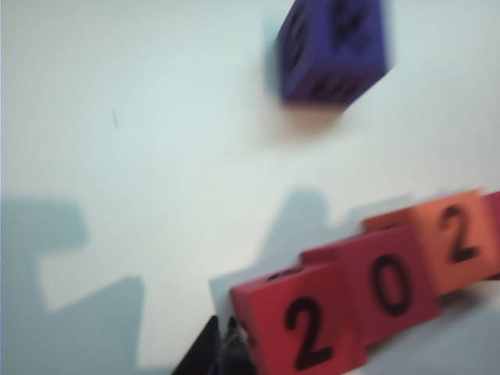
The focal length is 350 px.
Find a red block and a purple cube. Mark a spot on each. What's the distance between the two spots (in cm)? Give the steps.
Red block: at (384, 269), depth ≈ 18.7 cm
Purple cube: at (330, 39), depth ≈ 19.8 cm
Gap across the image ≈ 12.8 cm
Depth gap = 19.8 - 18.7 = 1.1 cm
Total distance = sqrt(gap across the image^2 + depth gap^2) = sqrt(12.8^2 + 1.1^2) = 12.8 cm
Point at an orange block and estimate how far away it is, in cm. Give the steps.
Position in the image: (454, 226)
Edges: (422, 204), (446, 292)
Apparent size = sqrt((446 - 422)^2 + (292 - 204)^2) = 91 px
Actual size ≈ 5.0 cm
Depth = focal length * actual size / apparent size = 350 * 5.0 / 91 = 19.2 cm
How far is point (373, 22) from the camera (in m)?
0.21
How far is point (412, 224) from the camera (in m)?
0.20
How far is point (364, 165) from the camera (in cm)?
25.3
